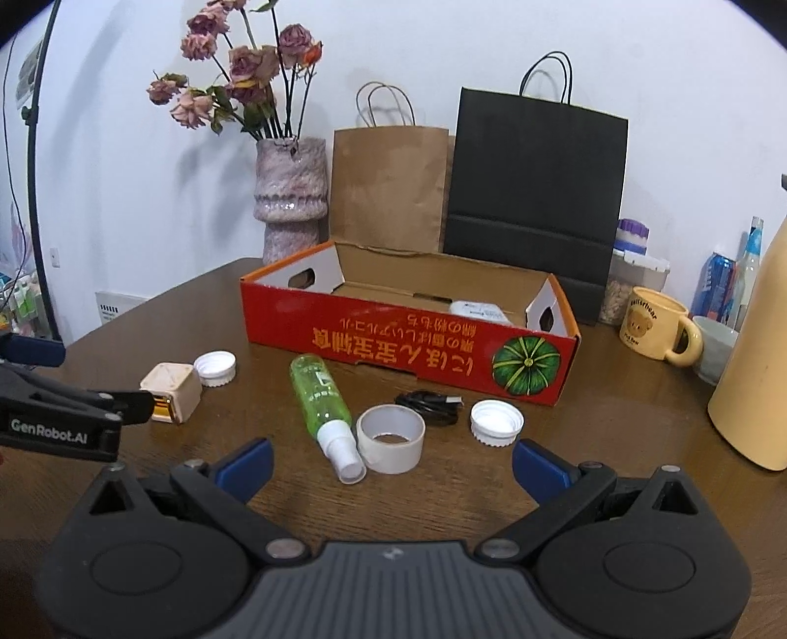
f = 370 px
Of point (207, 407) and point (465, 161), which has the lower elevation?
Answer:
point (207, 407)
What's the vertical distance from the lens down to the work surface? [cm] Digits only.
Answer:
18
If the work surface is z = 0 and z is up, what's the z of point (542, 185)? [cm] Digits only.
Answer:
19
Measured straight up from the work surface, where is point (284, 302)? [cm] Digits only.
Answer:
6
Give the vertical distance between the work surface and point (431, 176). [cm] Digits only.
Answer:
18
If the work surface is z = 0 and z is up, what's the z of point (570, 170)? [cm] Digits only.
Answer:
23
